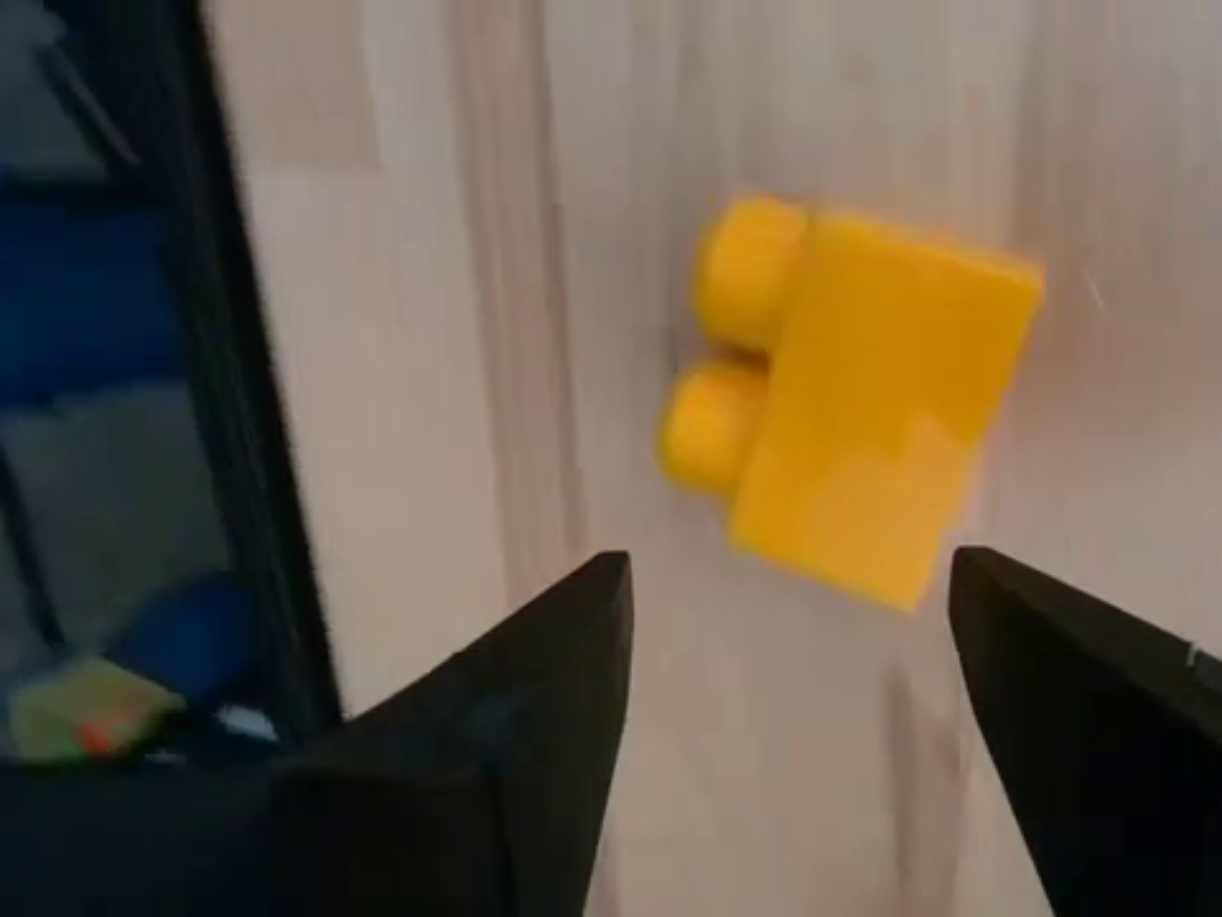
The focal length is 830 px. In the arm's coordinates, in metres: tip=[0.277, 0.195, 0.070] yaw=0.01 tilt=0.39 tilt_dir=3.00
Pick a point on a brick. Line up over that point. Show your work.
Brick: at (864, 403)
Where the gripper would land: (862, 496)
Error right in the image ≈ -0.001 m
Error up in the image ≈ 0.017 m
Image right, in the arm's axes = (cos(yaw), sin(yaw)) = (cos(0.01), sin(0.01)) = (1.000, 0.010)
Image up, in the arm's axes = (-sin(yaw), cos(yaw)) = (-0.010, 1.000)
Move = error right · image right + error up · image up = -0.001 · (1.000, 0.010) + 0.017 · (-0.010, 1.000) = (-0.001, 0.017) m
New position = tip + move = (0.277, 0.195) + (-0.001, 0.017) = (0.276, 0.212) m
Distance to move = √((-0.001)² + 0.017²) = 0.017 m
Lined up before the move (within 0.02 m)? 0.017 < 0.02, so yes
